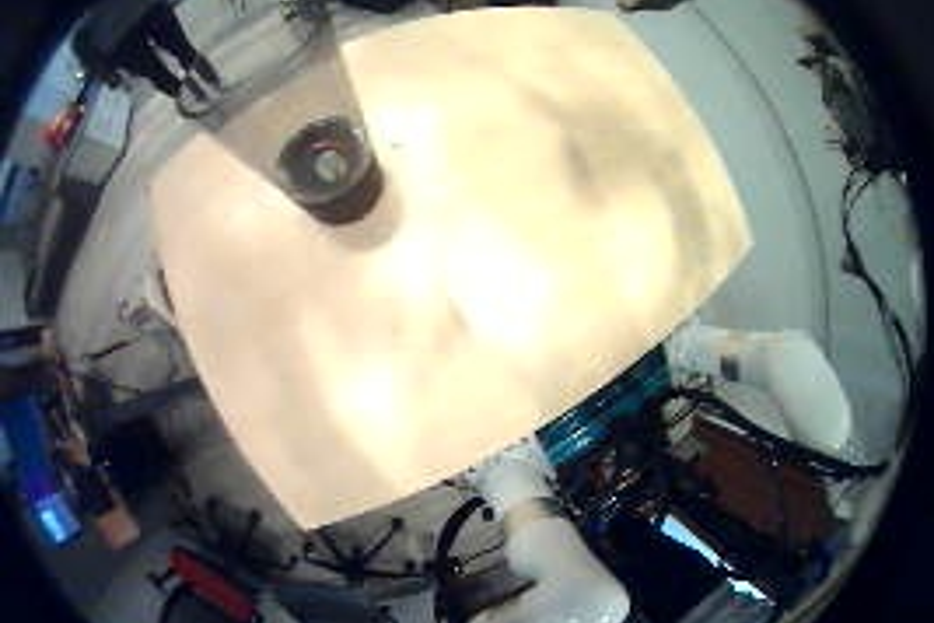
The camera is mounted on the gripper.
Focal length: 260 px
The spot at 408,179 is 0 centimeters above the table.
